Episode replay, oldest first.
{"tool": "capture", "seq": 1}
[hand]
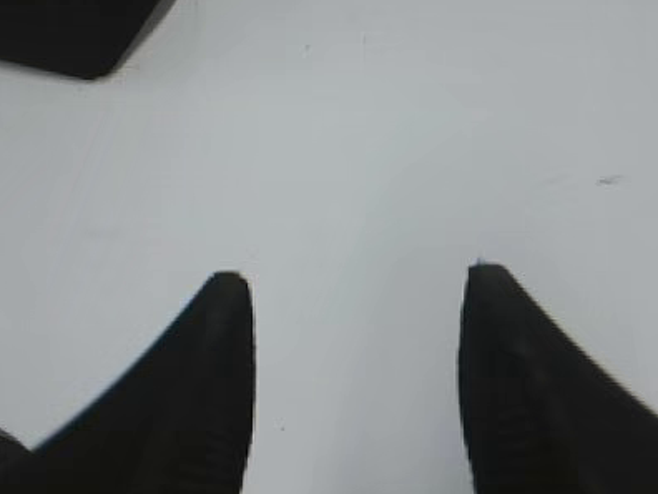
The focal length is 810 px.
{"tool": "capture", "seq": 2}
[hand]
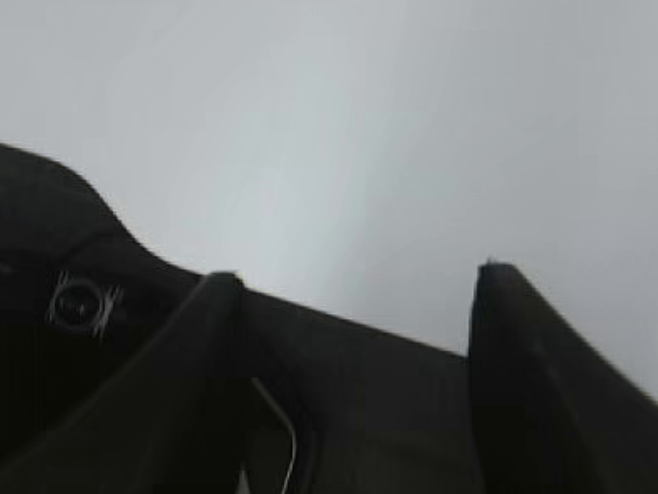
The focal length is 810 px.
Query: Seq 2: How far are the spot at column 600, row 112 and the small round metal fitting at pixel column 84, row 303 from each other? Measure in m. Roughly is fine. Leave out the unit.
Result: 0.21
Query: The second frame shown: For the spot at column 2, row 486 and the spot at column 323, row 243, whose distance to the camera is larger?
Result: spot at column 323, row 243
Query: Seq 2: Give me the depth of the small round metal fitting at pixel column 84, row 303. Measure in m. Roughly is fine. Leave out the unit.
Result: 0.32
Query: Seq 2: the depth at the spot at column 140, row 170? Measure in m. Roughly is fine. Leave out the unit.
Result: 0.32
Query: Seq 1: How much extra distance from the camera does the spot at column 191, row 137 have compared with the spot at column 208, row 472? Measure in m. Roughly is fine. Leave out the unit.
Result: 0.31
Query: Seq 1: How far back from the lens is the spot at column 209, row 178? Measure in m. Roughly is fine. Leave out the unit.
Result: 0.39
